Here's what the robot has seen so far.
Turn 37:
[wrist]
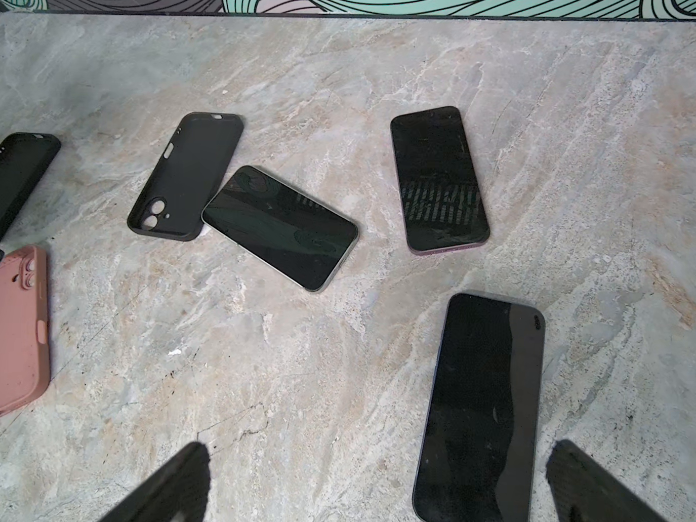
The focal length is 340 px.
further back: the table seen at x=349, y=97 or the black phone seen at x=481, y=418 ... table
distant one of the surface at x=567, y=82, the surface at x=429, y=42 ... surface at x=429, y=42
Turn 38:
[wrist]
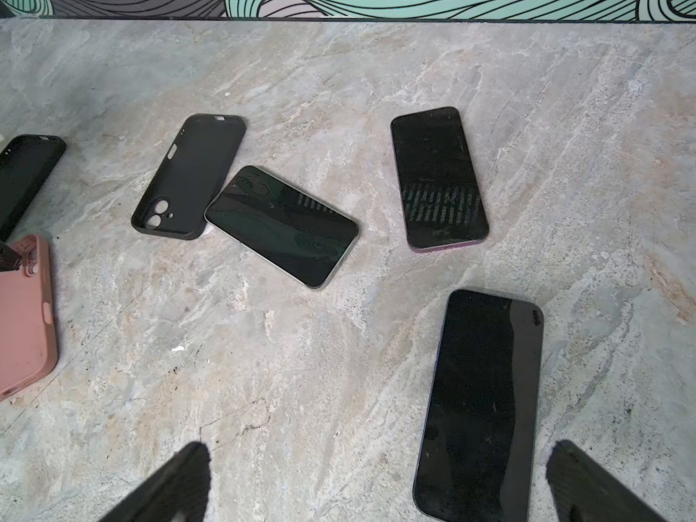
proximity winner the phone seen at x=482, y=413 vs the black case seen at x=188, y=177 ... phone
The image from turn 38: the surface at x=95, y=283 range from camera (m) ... 0.352
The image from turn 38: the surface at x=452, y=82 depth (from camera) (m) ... 0.374
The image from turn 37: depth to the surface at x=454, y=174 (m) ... 0.309
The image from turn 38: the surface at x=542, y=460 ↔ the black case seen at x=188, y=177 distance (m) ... 0.402
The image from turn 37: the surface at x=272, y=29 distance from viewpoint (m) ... 0.469
